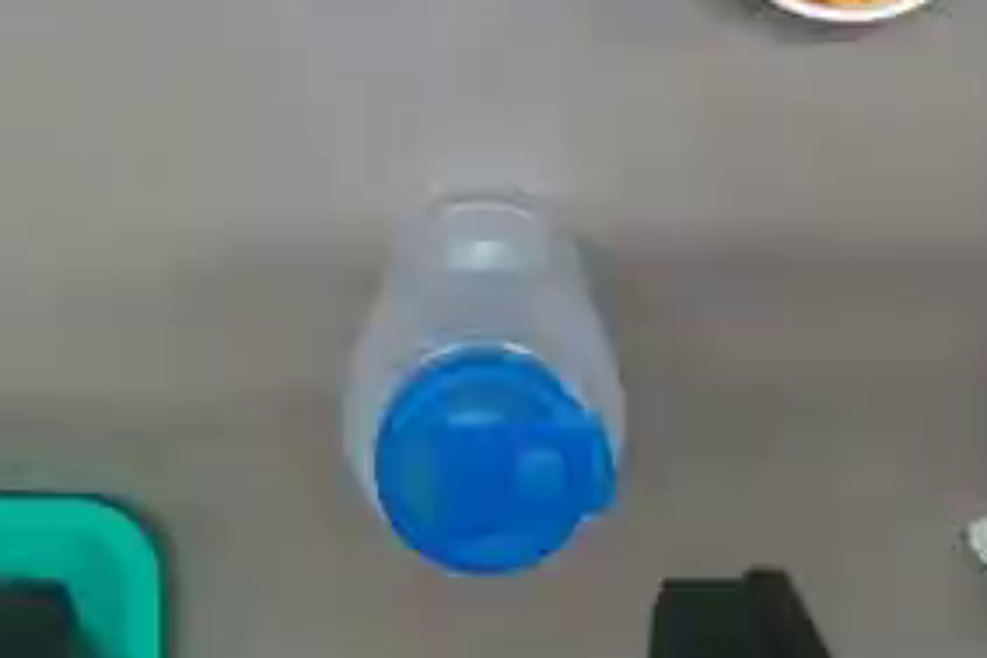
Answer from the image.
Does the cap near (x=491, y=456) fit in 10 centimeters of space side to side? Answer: Yes.
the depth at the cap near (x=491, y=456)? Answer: Estimated at 37.7 centimeters.
